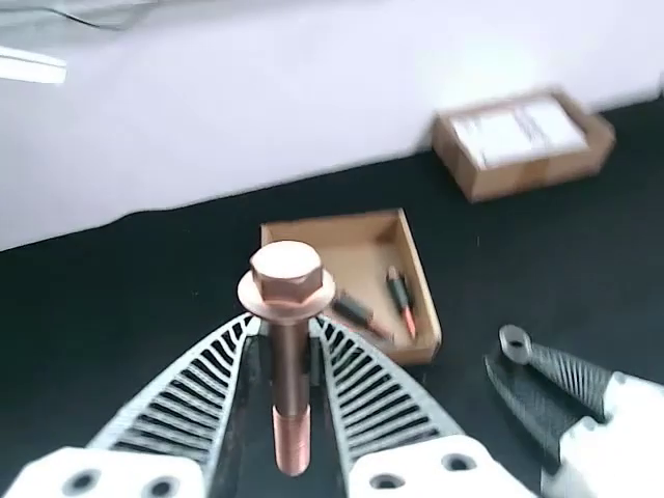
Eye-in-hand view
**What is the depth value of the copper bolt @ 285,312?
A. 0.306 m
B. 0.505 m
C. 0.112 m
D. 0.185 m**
C

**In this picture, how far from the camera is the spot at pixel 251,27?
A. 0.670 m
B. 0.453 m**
B

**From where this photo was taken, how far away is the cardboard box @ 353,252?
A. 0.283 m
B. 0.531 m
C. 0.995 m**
B

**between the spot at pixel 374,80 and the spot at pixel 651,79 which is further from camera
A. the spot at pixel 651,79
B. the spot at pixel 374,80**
A

